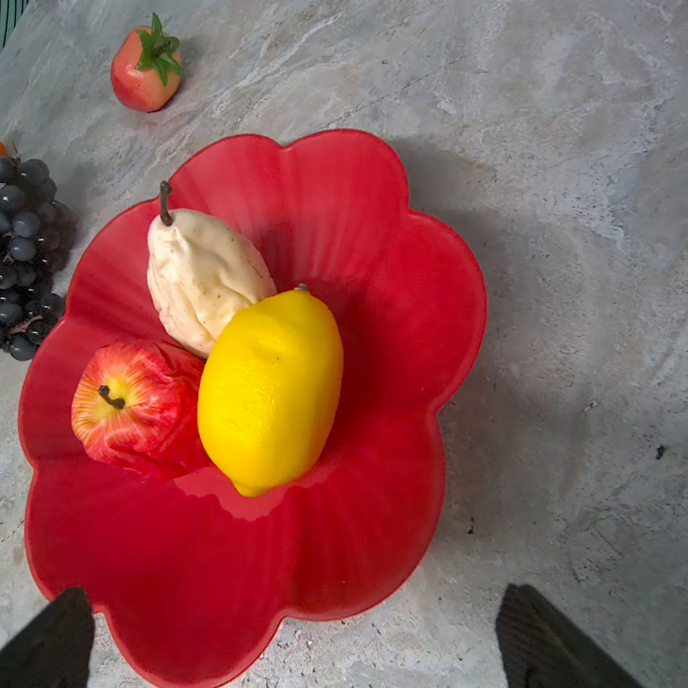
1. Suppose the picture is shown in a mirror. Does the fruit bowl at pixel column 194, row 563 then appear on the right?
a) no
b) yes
b) yes
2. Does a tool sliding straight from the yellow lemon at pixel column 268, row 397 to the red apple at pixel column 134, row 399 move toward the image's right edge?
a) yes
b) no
b) no
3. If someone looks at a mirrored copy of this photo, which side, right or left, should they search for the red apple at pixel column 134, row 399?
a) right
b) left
a) right
